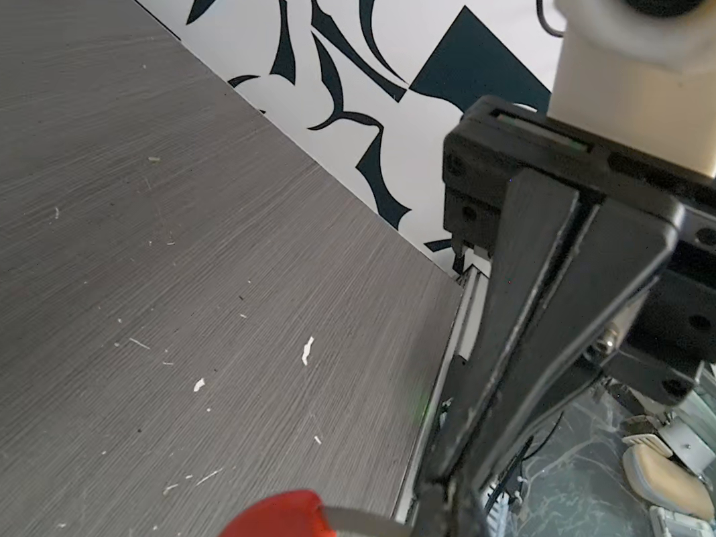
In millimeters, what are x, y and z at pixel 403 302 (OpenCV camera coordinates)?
(69, 43, 621)

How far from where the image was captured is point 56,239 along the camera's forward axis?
1.442ft

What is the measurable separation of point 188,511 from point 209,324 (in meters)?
0.153

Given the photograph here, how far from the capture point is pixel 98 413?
374 mm

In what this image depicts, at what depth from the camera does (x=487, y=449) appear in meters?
0.093

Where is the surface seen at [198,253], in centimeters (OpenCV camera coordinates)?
(-15.6, -1.5, 50.1)

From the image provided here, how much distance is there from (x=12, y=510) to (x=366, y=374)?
0.292 m

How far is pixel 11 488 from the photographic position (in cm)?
32.8

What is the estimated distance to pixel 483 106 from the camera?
0.137 m

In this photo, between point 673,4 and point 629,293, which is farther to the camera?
point 629,293

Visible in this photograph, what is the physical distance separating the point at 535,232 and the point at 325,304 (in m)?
0.448

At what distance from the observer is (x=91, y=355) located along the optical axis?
39.5 centimetres

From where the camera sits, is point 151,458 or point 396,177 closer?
point 151,458

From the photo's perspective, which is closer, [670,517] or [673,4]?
[673,4]

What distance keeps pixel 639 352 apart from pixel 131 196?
1.621ft

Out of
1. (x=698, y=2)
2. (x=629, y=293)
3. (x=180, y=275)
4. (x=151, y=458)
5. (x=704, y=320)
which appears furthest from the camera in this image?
(x=180, y=275)

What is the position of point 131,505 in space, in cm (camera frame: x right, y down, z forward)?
(-15.0, 15.2, 34.8)

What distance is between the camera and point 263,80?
0.761m

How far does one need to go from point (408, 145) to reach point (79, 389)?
51.3cm

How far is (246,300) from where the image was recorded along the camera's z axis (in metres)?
0.496

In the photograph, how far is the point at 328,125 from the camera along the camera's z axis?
2.466 feet

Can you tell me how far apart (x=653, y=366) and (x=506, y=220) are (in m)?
0.071

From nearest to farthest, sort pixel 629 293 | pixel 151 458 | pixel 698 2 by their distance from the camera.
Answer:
pixel 698 2, pixel 629 293, pixel 151 458
